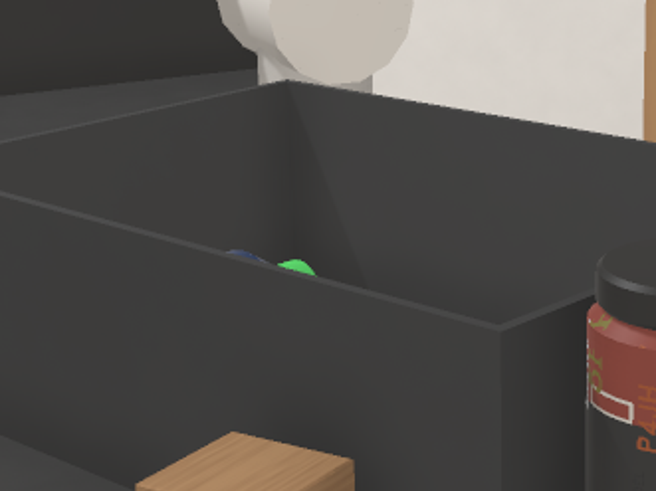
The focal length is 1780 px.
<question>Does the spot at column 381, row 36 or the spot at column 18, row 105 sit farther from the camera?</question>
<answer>The farther one is the spot at column 18, row 105.</answer>
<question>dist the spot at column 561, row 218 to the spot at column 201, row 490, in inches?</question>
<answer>About 12.9in, straight-line.</answer>
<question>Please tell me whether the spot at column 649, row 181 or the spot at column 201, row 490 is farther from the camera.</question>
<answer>It's the spot at column 649, row 181.</answer>
